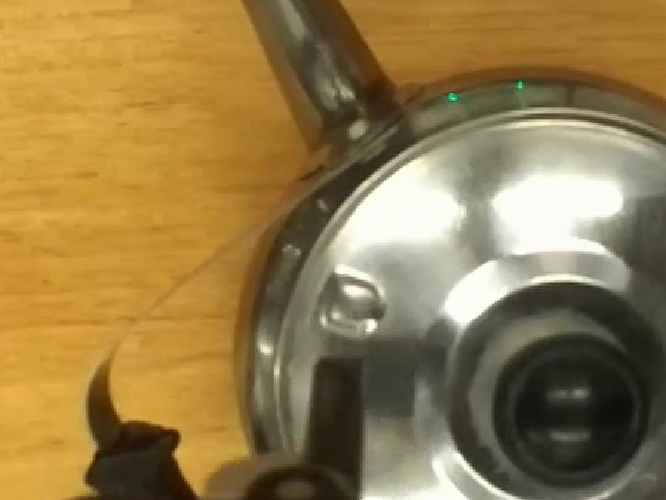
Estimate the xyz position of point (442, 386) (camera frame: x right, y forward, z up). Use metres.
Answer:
(0.018, 0.175, -0.022)

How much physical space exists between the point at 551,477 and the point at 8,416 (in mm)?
144

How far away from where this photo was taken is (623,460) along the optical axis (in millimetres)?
174

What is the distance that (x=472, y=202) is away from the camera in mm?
176

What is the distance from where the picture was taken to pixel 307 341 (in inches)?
7.03

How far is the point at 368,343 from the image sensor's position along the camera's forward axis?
0.177 m

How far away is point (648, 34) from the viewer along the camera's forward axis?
0.841 feet

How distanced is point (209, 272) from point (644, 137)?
0.388ft

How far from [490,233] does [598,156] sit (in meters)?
0.022

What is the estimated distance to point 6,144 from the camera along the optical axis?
0.257 m

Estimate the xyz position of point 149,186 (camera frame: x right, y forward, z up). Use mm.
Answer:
(-43, 259, 15)

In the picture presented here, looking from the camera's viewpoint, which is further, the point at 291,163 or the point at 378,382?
the point at 291,163

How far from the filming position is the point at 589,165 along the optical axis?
17.6cm

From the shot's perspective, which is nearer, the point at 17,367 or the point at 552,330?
the point at 552,330

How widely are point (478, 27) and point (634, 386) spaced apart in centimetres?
11.2

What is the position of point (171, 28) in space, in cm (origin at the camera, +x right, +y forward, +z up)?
(-3.7, 25.5, 5.1)

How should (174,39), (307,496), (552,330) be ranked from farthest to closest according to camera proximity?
(174,39)
(552,330)
(307,496)

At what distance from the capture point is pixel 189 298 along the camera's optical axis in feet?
0.857

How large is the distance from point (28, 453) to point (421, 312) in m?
0.130

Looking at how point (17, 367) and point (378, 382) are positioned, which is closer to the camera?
point (378, 382)

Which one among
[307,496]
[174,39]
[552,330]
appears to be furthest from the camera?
[174,39]

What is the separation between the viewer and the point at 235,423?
264mm

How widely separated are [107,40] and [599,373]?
5.63 inches
